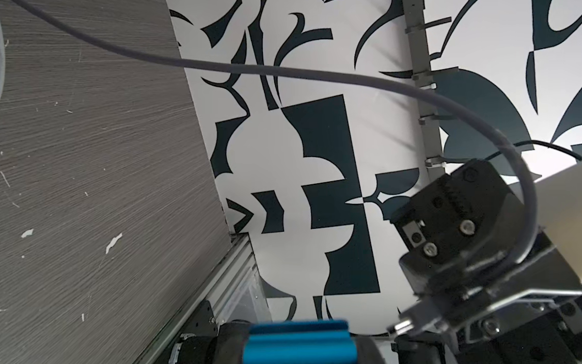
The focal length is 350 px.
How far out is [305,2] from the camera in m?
0.656

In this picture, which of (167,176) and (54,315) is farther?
(167,176)

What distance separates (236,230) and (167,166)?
0.976ft

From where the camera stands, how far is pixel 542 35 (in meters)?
0.572

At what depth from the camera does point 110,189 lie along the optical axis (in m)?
0.481

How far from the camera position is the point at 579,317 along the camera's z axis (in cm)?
16.1

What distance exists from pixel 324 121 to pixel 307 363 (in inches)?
26.17

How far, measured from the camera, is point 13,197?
1.180ft

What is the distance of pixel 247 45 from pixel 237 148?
211mm

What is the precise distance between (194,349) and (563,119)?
718 millimetres

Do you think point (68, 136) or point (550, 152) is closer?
point (68, 136)

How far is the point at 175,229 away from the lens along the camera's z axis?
0.605 metres

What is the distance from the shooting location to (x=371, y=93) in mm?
674

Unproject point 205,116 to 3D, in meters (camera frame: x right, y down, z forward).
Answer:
(-0.193, -0.143, 0.783)

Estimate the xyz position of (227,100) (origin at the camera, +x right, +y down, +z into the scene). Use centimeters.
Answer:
(-13.8, -17.1, 75.8)

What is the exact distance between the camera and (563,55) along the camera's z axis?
22.56 inches

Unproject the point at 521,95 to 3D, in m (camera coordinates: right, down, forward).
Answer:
(0.410, -0.145, 0.607)

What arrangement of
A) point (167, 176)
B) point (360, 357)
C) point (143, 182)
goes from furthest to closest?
point (167, 176)
point (143, 182)
point (360, 357)

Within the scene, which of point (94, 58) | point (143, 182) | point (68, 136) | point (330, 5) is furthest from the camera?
point (330, 5)

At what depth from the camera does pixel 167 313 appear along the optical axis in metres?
0.561

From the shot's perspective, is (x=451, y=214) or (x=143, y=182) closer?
(x=451, y=214)

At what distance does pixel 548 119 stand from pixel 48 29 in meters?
0.781

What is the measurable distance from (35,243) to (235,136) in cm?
45.8
